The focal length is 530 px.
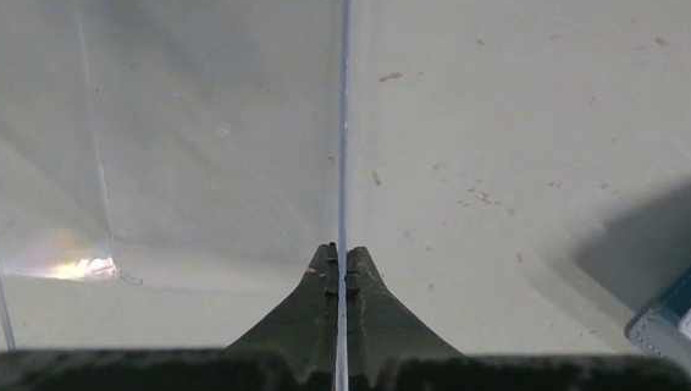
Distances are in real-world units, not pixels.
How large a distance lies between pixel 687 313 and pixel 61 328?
0.260 meters

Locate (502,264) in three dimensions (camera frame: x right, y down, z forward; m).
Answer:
(0.061, 0.027, 0.203)

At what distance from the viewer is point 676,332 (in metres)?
0.180

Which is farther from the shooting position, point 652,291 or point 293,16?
point 652,291

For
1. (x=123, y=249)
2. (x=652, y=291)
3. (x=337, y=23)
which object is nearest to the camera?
(x=337, y=23)

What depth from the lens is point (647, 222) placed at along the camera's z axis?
18.8cm

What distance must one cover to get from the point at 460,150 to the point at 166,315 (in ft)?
0.487

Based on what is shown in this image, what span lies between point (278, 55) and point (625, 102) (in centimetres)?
11.7

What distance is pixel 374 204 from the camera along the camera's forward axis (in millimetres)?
199

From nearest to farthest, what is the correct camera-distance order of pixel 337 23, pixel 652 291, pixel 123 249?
pixel 337 23 < pixel 652 291 < pixel 123 249

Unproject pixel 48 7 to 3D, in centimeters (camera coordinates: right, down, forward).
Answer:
(-10.3, -6.5, 18.2)

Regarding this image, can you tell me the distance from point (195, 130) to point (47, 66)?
0.191ft

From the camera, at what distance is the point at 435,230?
0.201 m

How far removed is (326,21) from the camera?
0.565 feet

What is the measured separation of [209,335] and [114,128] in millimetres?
100

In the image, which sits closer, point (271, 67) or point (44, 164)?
point (271, 67)

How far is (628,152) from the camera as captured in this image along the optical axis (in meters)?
0.178

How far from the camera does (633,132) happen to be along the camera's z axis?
0.175 metres

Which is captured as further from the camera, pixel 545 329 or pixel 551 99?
pixel 545 329

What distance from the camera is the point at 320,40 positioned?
17.5 cm

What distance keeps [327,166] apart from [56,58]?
0.346 ft

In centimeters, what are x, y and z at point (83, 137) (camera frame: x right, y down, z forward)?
(-10.1, -2.2, 20.2)

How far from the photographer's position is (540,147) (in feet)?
0.596
